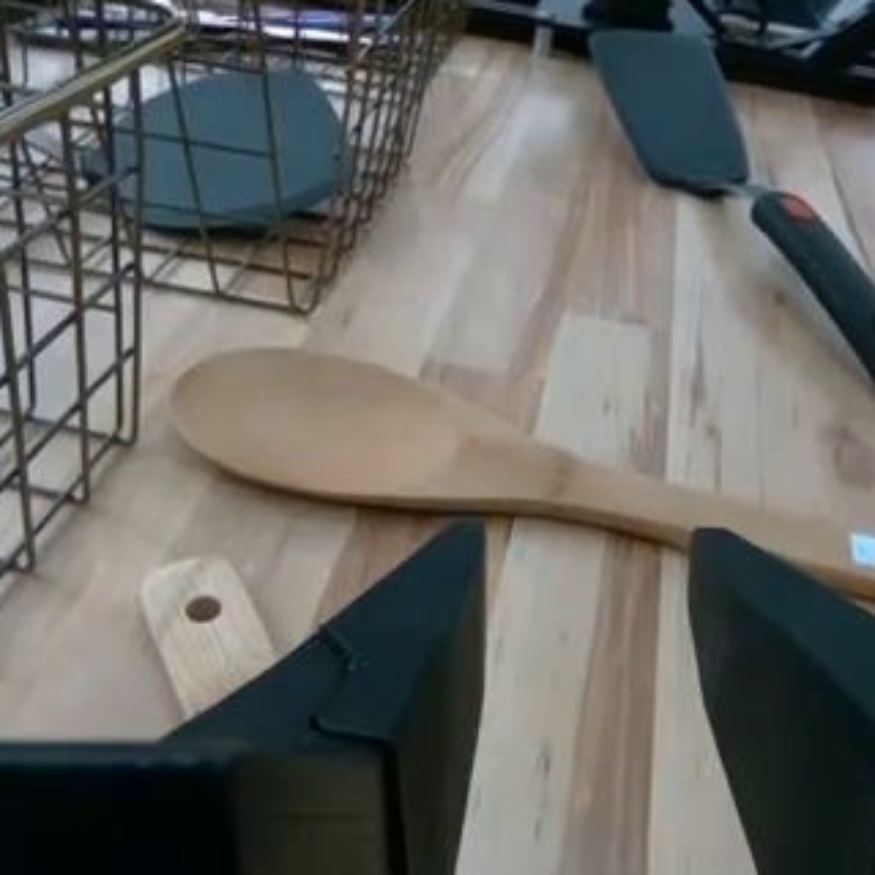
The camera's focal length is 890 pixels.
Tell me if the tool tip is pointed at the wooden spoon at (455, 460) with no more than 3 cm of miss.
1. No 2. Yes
1
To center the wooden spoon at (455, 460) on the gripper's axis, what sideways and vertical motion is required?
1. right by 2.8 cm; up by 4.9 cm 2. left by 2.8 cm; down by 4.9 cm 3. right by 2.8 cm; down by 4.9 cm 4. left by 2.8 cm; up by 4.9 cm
2
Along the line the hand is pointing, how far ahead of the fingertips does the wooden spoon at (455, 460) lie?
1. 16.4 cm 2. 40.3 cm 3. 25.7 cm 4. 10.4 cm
1
